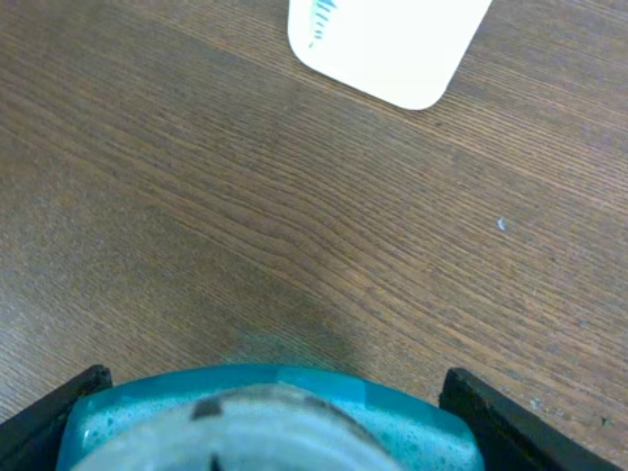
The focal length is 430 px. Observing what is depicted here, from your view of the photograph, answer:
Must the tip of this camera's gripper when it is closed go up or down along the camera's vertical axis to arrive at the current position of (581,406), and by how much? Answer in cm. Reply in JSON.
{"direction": "down", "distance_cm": 3.9}

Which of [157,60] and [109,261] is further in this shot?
[157,60]

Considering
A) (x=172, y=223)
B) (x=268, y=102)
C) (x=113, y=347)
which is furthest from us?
(x=268, y=102)

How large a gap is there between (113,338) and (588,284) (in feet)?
0.745

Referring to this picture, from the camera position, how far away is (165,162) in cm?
22.6

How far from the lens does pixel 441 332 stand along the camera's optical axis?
20.2 centimetres

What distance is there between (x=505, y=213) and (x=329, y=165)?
9.2 centimetres

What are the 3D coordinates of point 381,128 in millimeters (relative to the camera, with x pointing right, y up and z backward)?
(36, 58, -236)

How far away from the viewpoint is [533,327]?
204 millimetres

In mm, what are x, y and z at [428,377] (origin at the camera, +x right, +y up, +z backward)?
(51, -64, -195)

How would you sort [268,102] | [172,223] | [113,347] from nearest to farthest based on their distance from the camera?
[113,347] < [172,223] < [268,102]

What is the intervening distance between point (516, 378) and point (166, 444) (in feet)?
0.595

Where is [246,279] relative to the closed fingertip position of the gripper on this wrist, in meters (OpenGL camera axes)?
(-0.024, 0.013, -0.112)

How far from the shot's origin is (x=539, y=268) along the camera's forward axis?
213 millimetres

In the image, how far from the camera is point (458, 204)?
223 mm

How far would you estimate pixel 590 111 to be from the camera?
243mm

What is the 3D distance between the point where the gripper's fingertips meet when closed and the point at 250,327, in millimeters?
107

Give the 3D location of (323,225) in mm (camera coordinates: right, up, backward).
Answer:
(5, 5, -217)

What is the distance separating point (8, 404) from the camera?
0.184m

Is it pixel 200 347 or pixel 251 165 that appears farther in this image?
pixel 251 165

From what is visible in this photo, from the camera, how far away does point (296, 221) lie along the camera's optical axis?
0.713 ft

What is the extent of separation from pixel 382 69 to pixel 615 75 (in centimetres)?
13.6

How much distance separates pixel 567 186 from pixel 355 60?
0.126 metres

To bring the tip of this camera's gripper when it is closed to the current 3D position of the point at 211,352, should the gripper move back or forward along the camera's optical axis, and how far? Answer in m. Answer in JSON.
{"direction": "forward", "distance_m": 0.101}

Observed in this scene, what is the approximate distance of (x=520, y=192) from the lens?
22.6 centimetres

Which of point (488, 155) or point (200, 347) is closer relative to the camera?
point (200, 347)
